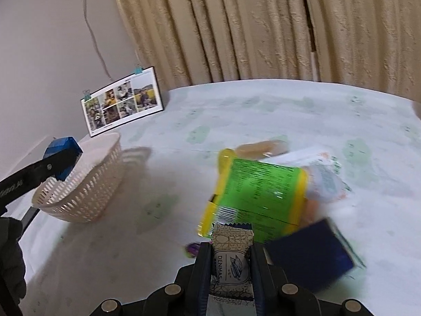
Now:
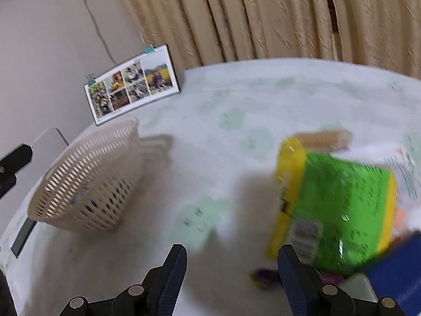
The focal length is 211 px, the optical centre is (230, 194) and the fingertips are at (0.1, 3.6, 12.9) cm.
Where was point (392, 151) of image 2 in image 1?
[317, 155]
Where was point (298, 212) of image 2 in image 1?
[222, 202]
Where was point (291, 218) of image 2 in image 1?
[217, 207]
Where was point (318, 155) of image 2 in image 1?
[241, 160]
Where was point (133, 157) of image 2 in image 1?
[116, 164]
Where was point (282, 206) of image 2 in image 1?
[211, 198]
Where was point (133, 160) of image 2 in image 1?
[115, 166]
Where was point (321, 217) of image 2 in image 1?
[237, 205]
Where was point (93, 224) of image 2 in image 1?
[81, 214]
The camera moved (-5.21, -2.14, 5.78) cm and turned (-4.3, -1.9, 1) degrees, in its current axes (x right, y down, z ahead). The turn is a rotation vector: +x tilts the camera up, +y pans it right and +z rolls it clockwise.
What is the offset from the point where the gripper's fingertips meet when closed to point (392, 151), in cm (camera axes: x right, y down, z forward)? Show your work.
Match in image 1: (317, 155)
Lens distortion: too large to triangulate
Estimated depth ≈ 15.9 cm
Right of the camera ≈ 15.9 cm
Down from the camera ≈ -4.2 cm
From the fingertips = (right, down, depth) − fingertips = (15.9, -4.2, 15.9) − (0.1, 3.6, 12.9) = (15.8, -7.8, 3.0) cm
Would closing now pinch that exact spot? no
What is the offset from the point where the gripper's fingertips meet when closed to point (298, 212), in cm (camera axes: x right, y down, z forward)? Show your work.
Match in image 1: (222, 202)
Lens distortion: small
Corrected for the turn = (222, 202) rotated by (4.3, 1.9, -1) degrees = (229, 186)
Disparity in x = 229 − 298 = -69 px
Pixels from centre = 229 − 230 = -1 px
Depth = (focal length × move right − pixels from centre × move ahead) / disparity = (211 × (-5.21) − (-1) × 5.78) / (-69) = (-1099.31 − (-5.78)) / (-69) = -1093.53 / (-69) = 15.8 cm
Right of the camera ≈ 5.3 cm
Down from the camera ≈ 1.4 cm
From the fingertips = (right, down, depth) − fingertips = (5.3, 1.4, 15.8) − (0.1, 3.6, 12.9) = (5.2, -2.2, 2.9) cm
Would closing now pinch that exact spot? no
